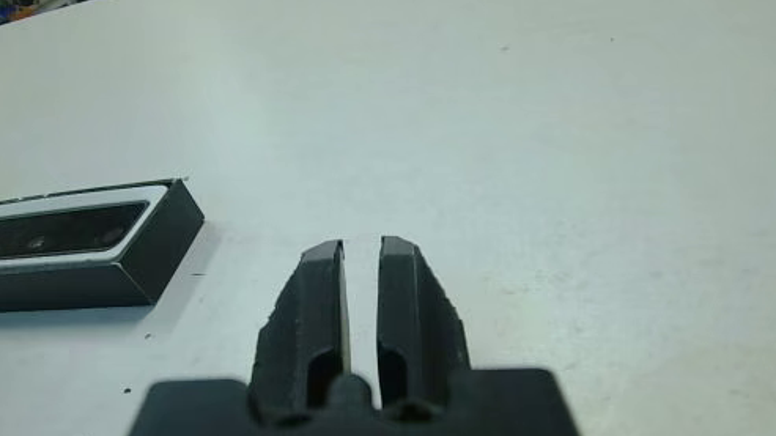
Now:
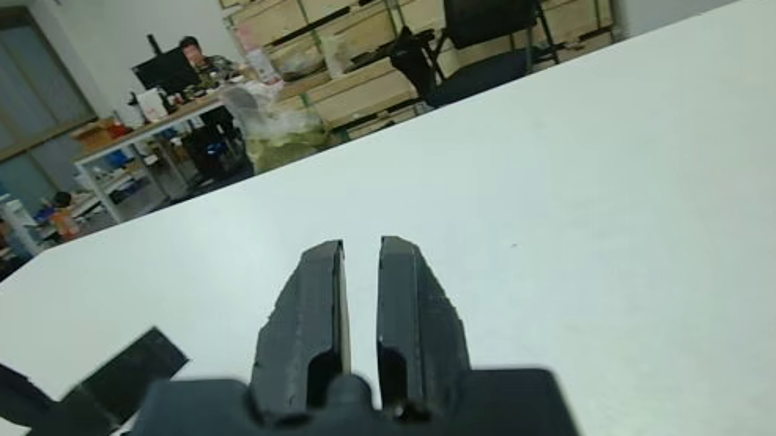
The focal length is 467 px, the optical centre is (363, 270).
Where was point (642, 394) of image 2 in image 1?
[614, 221]
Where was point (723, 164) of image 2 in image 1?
out of view
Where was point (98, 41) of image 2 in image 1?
out of view
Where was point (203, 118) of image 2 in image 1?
out of view
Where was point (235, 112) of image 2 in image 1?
out of view
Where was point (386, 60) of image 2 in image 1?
out of view
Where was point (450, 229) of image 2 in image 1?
[433, 29]
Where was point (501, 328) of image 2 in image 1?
[462, 139]
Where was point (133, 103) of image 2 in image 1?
out of view
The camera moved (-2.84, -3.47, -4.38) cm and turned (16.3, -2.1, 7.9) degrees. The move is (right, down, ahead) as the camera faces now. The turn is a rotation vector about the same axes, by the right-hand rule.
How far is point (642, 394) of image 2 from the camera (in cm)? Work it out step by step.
Same point in image 1: (614, 221)
Lens distortion: small
Without the rotation = (614, 221) rotated by (-16.3, 2.1, -7.9) degrees = (636, 319)
Parallax in y = 319 - 394 = -75 px
Pixels from centre = 319 - 270 = 49 px
Depth = (focal length * move down - pixels from centre * move ahead) / parallax = (467 * (-3.47) - 49 * (-4.38)) / (-75) = (-1620.49 - (-214.62)) / (-75) = -1405.87 / (-75) = 18.7 cm
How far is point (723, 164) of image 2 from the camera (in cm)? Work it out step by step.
Same point in image 1: out of view, so can't triangulate
Depth by eye: about 29.2 cm
